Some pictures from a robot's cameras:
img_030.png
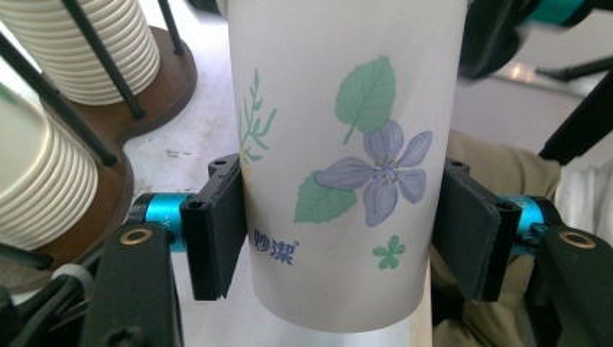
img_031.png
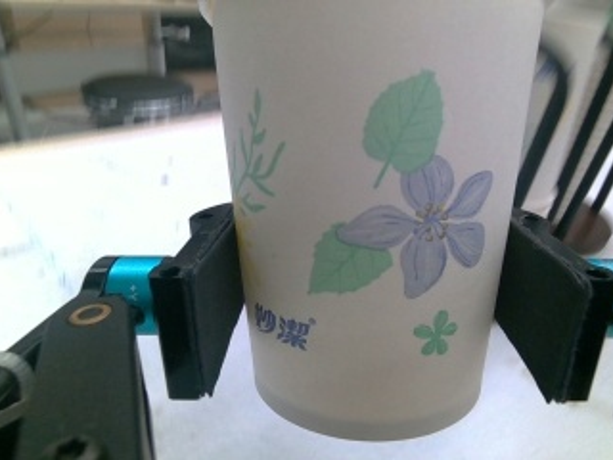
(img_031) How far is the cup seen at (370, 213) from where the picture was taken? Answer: About 2.9 inches from the camera.
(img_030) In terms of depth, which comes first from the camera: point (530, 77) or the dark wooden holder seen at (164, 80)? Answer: The dark wooden holder seen at (164, 80) is closer to the camera.
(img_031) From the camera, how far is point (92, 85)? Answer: Depth: 48.4 inches.
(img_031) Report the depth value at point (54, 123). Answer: Somewhere near 67.8 inches.
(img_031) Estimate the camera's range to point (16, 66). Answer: Point (16, 66) sits about 61.5 inches away.
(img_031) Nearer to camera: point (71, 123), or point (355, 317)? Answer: Closer: point (355, 317)
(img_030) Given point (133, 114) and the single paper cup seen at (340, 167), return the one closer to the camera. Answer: The single paper cup seen at (340, 167), it seems.
